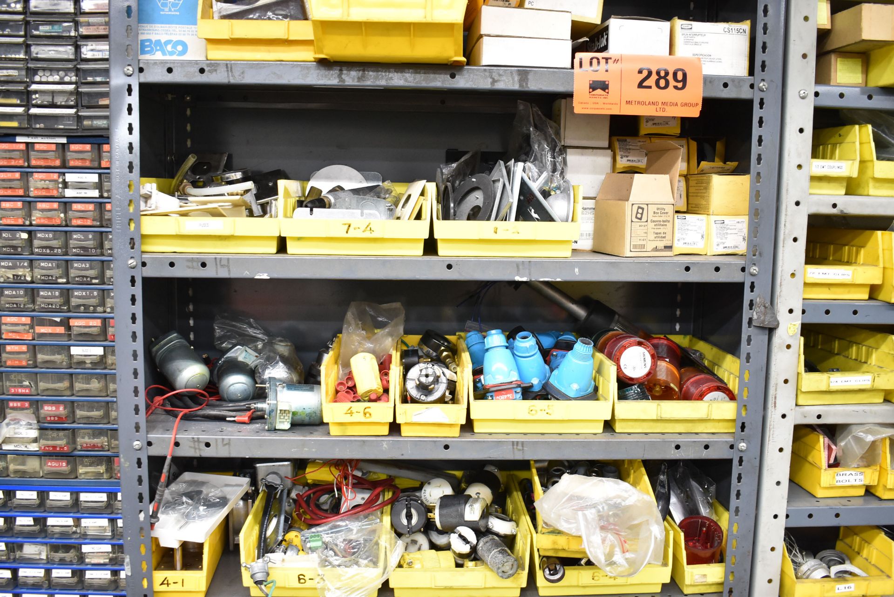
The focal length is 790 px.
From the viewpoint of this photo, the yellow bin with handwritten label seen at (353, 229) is 1.1 m away.
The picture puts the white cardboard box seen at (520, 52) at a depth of 1.1 m.
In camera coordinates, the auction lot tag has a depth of 1.1 m.
